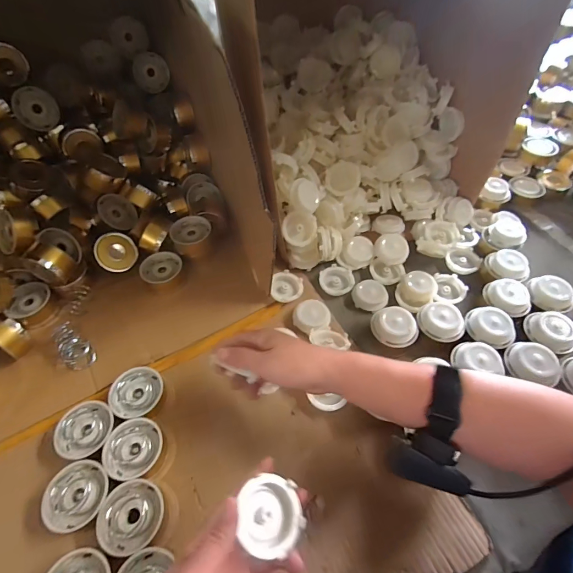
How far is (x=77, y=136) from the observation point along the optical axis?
0.615 metres

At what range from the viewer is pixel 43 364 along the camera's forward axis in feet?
1.641

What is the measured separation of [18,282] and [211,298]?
30.2 cm

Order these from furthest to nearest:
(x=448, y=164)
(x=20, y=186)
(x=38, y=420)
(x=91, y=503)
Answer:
(x=448, y=164) > (x=20, y=186) > (x=38, y=420) > (x=91, y=503)

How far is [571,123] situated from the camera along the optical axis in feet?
2.262

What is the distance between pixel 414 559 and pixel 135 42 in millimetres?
906

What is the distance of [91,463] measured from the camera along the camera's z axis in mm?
404

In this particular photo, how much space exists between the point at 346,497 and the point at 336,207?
0.418 m

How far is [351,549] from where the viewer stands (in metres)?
0.372

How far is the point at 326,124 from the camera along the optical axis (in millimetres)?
557

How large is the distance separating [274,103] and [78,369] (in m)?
0.517

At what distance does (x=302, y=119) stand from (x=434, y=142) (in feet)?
0.801

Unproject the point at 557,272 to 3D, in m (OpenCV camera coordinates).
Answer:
(0.441, -0.023, 0.567)

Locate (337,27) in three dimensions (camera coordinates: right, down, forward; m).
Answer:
(0.090, -0.459, 0.617)

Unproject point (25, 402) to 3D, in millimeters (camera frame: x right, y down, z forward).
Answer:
(-352, 156, 469)

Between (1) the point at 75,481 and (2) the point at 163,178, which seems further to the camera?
(2) the point at 163,178

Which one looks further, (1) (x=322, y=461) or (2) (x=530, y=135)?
(2) (x=530, y=135)

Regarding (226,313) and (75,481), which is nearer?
(75,481)

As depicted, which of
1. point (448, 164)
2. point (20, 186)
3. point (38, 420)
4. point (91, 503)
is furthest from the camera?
point (448, 164)

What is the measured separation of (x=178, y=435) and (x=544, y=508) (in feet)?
1.394

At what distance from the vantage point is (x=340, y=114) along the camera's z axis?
0.566 meters

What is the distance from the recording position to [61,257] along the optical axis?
520mm

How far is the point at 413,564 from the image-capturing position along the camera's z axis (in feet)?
1.189
